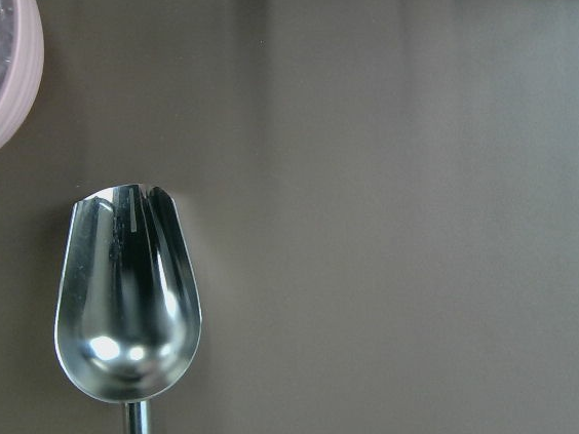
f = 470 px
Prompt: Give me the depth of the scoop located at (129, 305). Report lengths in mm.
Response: The depth is 343 mm.

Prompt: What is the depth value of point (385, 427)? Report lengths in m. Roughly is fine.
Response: The depth is 0.38 m.

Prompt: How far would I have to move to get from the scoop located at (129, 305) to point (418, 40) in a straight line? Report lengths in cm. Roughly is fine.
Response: About 29 cm, straight-line.

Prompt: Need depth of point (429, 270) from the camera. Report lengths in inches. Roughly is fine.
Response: The camera is 15 in from point (429, 270).

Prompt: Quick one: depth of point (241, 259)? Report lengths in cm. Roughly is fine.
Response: It's about 37 cm away.

